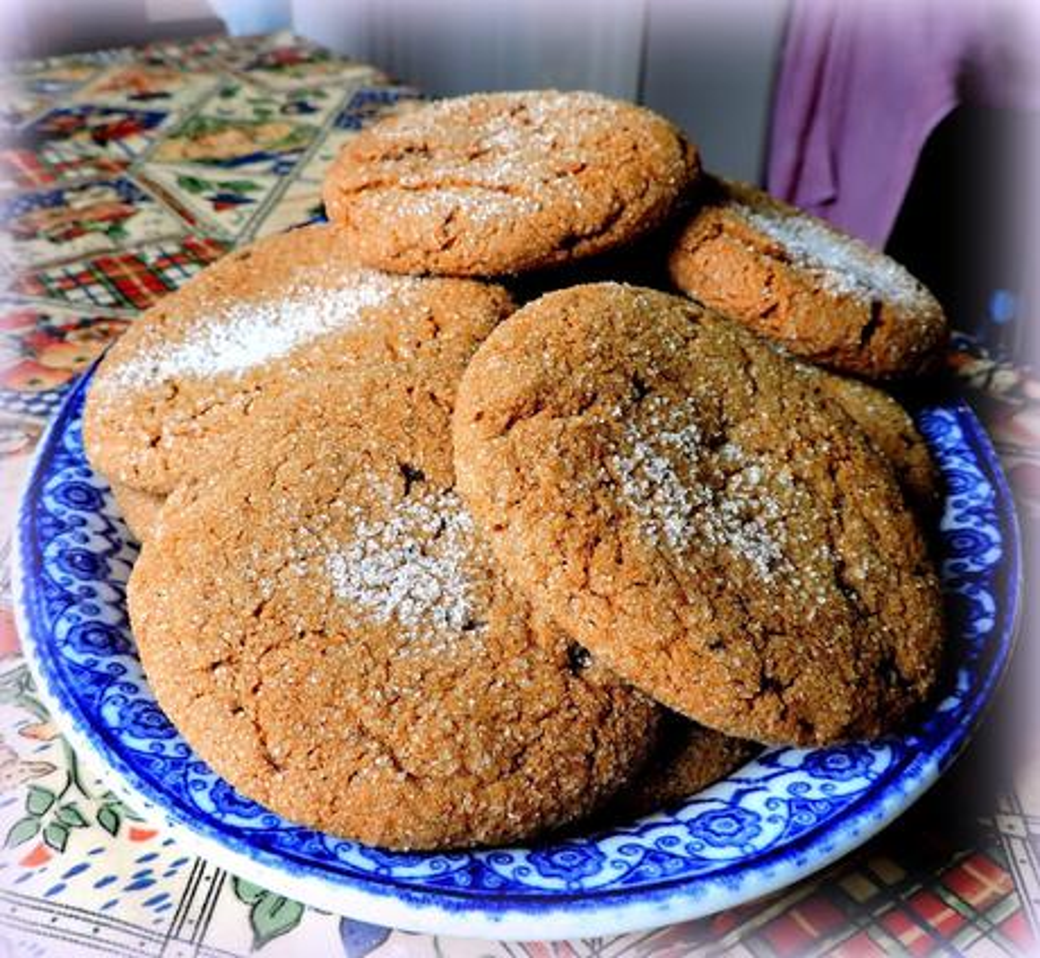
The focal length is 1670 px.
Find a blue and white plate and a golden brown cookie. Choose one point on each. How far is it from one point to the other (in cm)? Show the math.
Blue and white plate: at (536, 877), depth ≈ 29.9 cm
Golden brown cookie: at (369, 638), depth ≈ 31.4 cm
Offset in the image plane ≈ 5.2 cm
Depth offset = 31.4 − 29.9 = 1.5 cm
Total distance = √(offset in the image plane² + depth offset²) = √(5.2² + 1.5²) = 5.4 cm
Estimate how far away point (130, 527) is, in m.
0.388
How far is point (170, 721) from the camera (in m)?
0.324
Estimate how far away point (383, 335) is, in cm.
36.9
